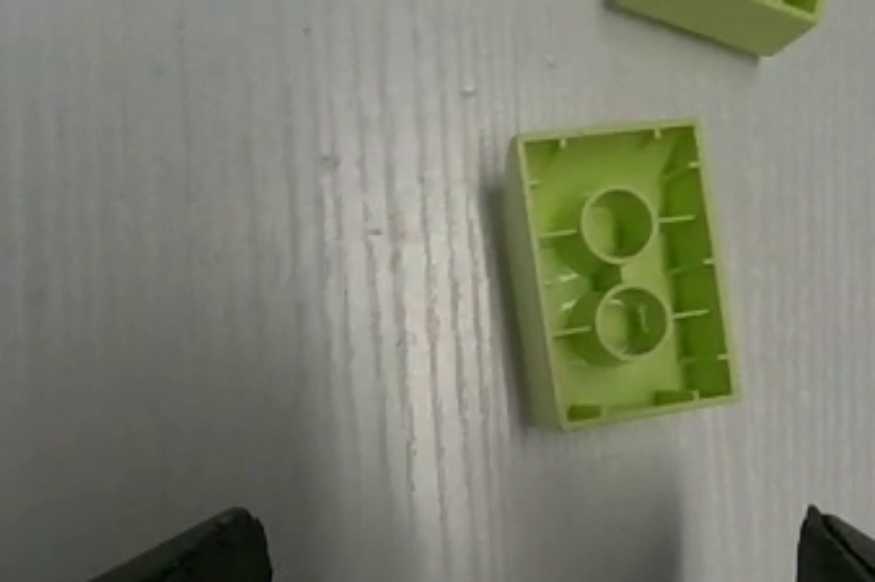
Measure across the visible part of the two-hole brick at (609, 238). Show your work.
Physical size ≈ 4.8 cm
Endpoints: (593, 130), (636, 414)
Size in pixels = √((636 − 593)² + (414 − 130)²) = 287 px
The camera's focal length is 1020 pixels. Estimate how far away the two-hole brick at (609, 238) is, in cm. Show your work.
Distance from the camera = focal length × physical size / size in pixels = 1020 × 4.8 / 287 = 17.1 cm
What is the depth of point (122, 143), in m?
0.165
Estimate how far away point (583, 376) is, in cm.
17.3
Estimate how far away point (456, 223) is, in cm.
17.9
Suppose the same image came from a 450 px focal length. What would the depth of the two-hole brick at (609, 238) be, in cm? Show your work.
Distance from the camera = focal length × physical size / size in pixels = 450 × 4.8 / 287 = 7.5 cm
